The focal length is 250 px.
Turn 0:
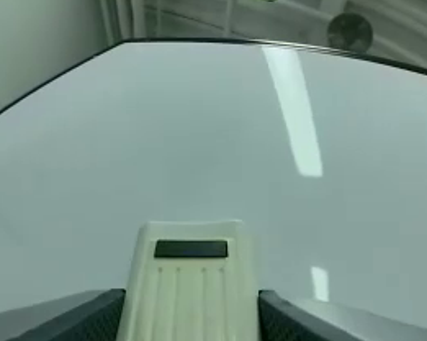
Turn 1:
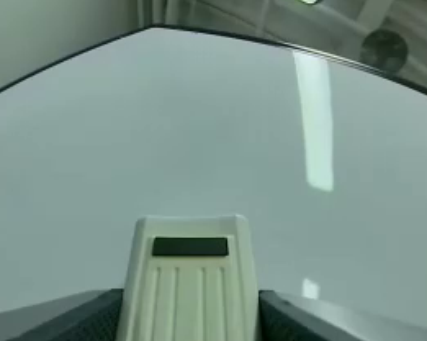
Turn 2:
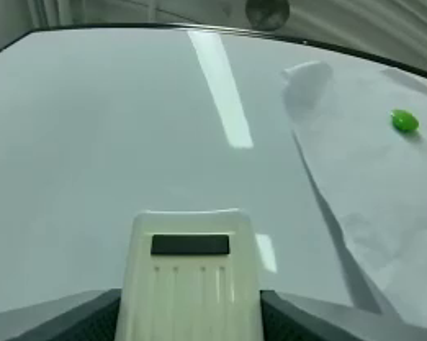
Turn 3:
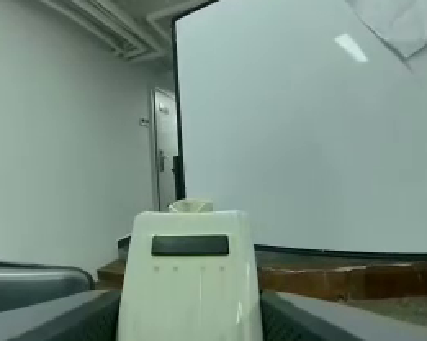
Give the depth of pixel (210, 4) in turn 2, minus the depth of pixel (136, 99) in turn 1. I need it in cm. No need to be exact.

110 cm

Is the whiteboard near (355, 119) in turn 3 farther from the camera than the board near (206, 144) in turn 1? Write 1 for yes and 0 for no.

1

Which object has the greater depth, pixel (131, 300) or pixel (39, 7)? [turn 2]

pixel (39, 7)

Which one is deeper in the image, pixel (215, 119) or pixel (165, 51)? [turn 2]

pixel (165, 51)

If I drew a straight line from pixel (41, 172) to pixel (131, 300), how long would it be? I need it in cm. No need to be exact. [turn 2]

15 cm

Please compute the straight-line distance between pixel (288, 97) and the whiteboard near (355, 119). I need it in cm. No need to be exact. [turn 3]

20 cm

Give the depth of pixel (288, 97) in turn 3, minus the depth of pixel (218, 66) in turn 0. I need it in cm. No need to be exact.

39 cm

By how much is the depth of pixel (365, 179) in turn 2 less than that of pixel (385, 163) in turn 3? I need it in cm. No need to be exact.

43 cm

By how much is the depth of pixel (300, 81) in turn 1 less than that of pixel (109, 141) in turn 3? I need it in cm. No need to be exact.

221 cm

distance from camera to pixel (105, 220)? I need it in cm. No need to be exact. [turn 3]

242 cm

